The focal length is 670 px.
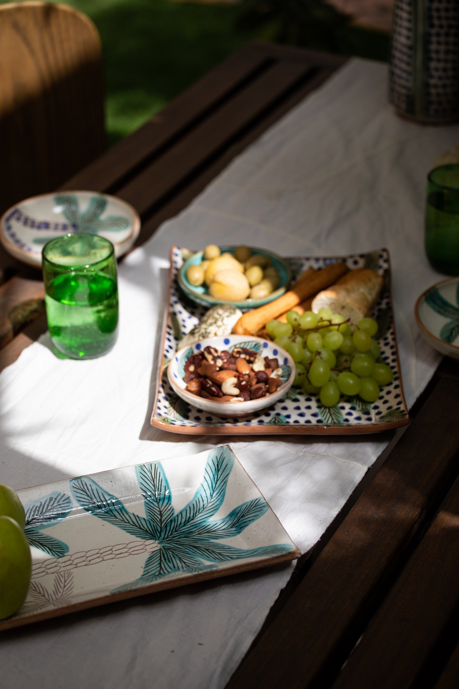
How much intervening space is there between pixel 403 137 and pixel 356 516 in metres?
1.18

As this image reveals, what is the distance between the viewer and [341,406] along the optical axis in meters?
0.95

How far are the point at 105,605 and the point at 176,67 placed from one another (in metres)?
3.29

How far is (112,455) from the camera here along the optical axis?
2.92 ft

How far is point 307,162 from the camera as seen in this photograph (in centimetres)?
161

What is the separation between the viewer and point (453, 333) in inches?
42.1

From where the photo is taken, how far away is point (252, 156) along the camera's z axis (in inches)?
63.1

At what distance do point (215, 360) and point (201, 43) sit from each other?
327cm

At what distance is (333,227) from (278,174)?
245 mm

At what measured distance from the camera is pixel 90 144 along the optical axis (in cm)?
201

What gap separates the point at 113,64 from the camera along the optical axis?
3.53m

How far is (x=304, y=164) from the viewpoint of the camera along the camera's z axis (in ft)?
5.24

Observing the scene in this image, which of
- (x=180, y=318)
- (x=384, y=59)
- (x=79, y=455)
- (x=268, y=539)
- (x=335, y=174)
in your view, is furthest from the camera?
(x=384, y=59)

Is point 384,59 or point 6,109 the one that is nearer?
point 6,109

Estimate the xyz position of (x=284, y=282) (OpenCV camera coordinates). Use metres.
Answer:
(0.10, -0.11, 1.17)

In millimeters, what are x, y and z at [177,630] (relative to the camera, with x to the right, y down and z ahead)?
(-52, 285, 666)

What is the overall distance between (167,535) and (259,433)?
0.67 ft

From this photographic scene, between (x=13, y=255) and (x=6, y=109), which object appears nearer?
(x=13, y=255)

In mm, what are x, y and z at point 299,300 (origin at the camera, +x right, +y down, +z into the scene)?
(117, -74, 1126)

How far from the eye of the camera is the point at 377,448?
0.89 meters

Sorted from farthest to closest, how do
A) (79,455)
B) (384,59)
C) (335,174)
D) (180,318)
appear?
(384,59)
(335,174)
(180,318)
(79,455)

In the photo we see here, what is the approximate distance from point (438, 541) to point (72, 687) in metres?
0.42

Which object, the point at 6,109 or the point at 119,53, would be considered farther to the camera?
the point at 119,53
